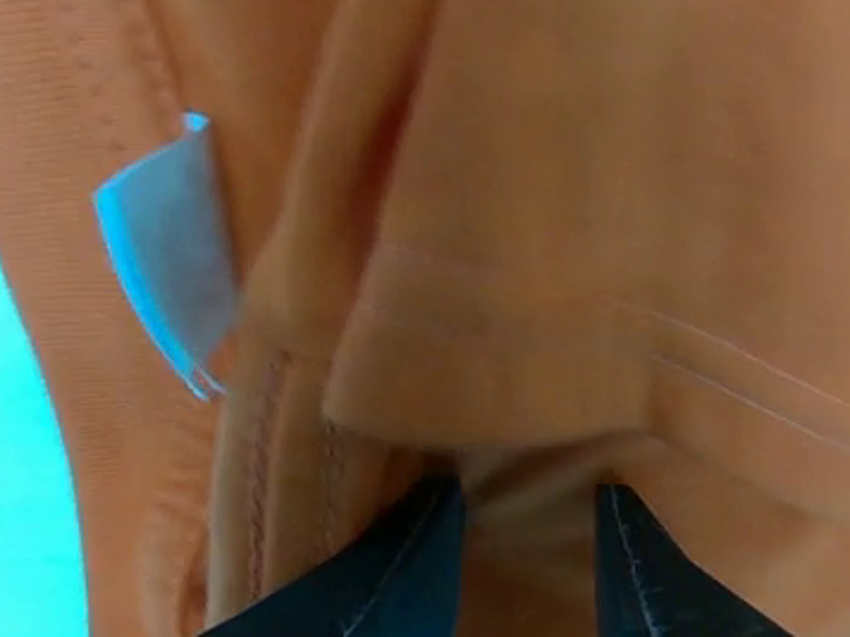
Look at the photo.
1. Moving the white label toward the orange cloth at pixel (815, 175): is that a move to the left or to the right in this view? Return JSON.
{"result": "right"}
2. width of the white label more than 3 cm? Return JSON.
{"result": false}
